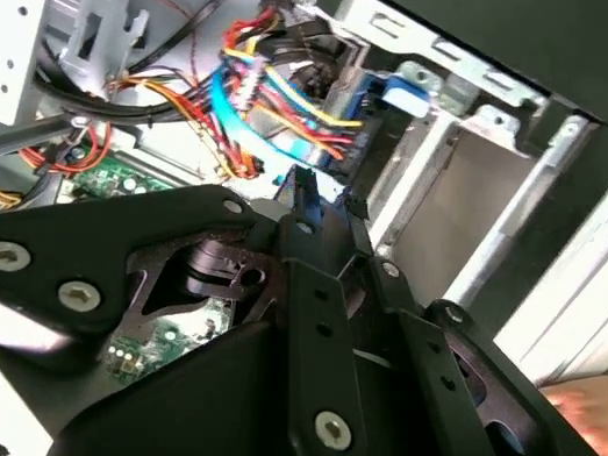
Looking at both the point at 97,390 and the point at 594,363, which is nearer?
the point at 97,390

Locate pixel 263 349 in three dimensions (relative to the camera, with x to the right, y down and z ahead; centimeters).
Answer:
(-0.7, 2.2, 8.2)

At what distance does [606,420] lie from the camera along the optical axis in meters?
0.385

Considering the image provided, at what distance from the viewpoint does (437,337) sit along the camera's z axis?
0.097 metres

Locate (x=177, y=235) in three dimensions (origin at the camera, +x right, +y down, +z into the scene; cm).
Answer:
(-2.5, 0.2, 9.2)

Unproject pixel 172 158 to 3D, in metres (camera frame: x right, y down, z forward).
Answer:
(-0.100, -0.052, 0.348)

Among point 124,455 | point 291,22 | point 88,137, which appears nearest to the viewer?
point 124,455

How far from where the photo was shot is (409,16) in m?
0.164

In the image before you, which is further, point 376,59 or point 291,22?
point 291,22

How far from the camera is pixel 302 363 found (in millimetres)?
72

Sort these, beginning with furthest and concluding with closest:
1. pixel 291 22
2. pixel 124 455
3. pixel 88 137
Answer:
1. pixel 88 137
2. pixel 291 22
3. pixel 124 455

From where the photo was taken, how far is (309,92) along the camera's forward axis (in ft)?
1.007

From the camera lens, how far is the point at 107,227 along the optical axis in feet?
0.273

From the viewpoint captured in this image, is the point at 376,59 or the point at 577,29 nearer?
the point at 577,29

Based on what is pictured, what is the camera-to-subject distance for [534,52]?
0.163 meters

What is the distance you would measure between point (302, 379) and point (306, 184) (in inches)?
3.51

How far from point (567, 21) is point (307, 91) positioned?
173 millimetres

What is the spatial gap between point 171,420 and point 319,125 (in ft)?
0.470

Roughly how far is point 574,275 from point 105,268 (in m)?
0.409

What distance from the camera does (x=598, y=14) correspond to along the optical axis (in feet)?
0.522

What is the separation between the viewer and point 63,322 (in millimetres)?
62

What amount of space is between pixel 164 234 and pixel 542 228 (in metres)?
0.155

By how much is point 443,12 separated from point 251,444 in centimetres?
15.2
